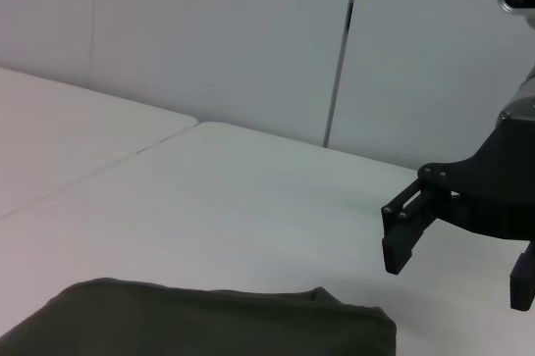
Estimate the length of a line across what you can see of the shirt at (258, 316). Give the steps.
True size ≈ 23.4 cm
Endpoints: (28, 316), (388, 316)
Size in pixels = 388 - 28 = 360 px
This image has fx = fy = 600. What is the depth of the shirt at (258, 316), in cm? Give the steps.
Distance from the camera = focal length × true size / size in pixels = 600 × 23.4 / 360 = 39.0 cm
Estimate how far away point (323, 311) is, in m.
0.42
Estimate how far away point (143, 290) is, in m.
0.42
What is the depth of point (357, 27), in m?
0.74
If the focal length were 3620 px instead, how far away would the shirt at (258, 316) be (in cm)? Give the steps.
Distance from the camera = focal length × true size / size in pixels = 3620 × 23.4 / 360 = 235.3 cm
